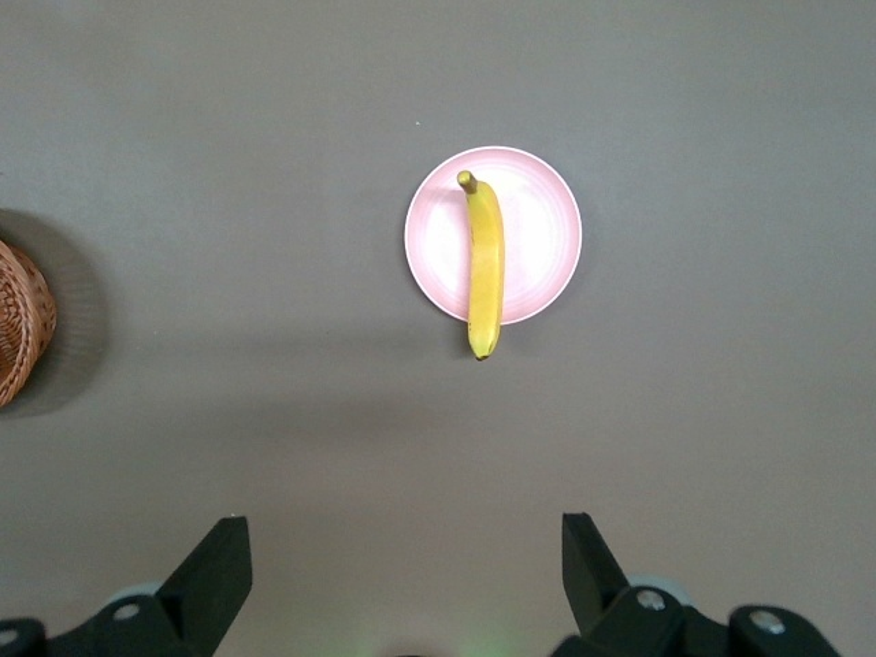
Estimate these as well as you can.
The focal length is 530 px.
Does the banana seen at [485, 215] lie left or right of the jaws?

Right.

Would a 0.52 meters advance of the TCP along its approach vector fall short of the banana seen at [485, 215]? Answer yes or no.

No.

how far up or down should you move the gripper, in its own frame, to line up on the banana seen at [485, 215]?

Up 0.133 meters.

